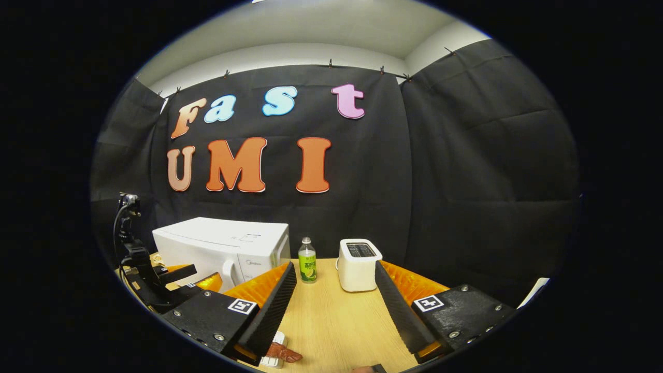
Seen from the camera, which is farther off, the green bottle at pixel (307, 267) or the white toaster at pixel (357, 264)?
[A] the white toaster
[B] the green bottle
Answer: [B] the green bottle
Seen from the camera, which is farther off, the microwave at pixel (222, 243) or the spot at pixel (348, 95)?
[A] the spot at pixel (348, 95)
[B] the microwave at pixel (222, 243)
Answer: [A] the spot at pixel (348, 95)
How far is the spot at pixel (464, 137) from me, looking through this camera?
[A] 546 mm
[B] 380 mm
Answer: [A] 546 mm
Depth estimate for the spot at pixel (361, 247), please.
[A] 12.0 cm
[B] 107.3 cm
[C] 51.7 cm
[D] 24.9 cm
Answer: [C] 51.7 cm
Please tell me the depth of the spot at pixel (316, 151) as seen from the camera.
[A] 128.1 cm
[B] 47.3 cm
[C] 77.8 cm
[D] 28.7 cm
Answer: [C] 77.8 cm
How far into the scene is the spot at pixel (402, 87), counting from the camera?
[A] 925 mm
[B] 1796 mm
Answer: [A] 925 mm
